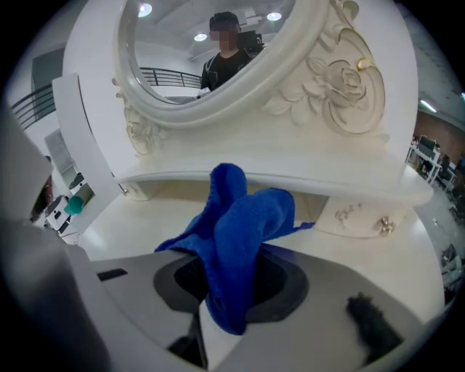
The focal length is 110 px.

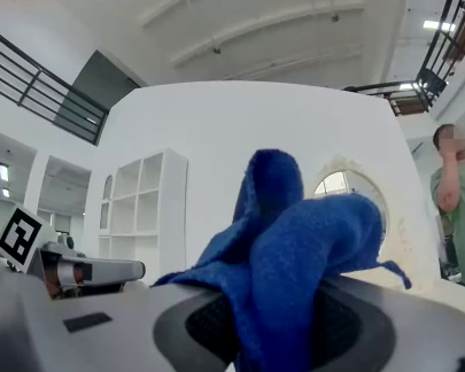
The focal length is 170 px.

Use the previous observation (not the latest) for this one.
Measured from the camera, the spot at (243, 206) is six centimetres away.
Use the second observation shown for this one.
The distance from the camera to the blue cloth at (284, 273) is six centimetres.
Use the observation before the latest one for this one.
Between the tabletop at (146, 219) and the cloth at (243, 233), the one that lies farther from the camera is the tabletop.
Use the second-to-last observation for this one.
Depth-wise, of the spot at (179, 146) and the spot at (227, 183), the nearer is the spot at (227, 183).
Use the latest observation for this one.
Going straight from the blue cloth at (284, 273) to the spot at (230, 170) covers one hundred twenty-seven centimetres.
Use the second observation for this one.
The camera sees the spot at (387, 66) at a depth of two hundred sixty-seven centimetres.
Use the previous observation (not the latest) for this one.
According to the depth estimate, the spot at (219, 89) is fourteen centimetres from the camera.
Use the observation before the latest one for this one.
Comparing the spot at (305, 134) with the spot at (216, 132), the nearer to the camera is the spot at (305, 134).
